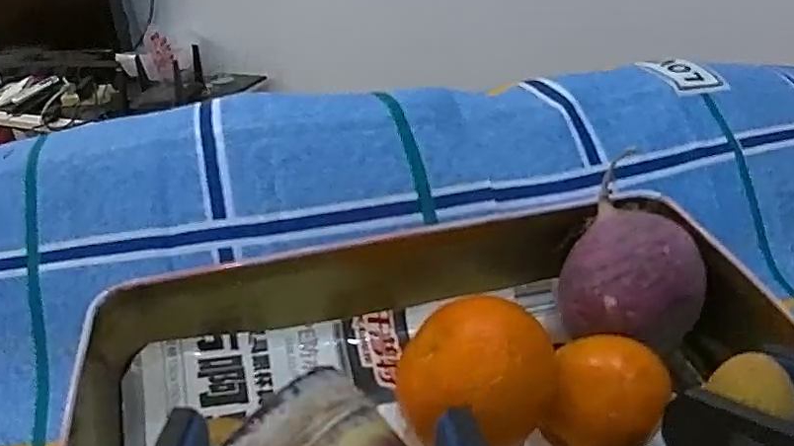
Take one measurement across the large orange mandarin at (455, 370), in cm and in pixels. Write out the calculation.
Physical span ≈ 4.4 cm
Opposite edges: (399, 361), (556, 387)
Apparent span = √((556 - 399)² + (387 - 361)²) = 159 px
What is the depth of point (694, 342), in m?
0.183
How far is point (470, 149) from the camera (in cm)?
23.4
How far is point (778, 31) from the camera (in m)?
0.797
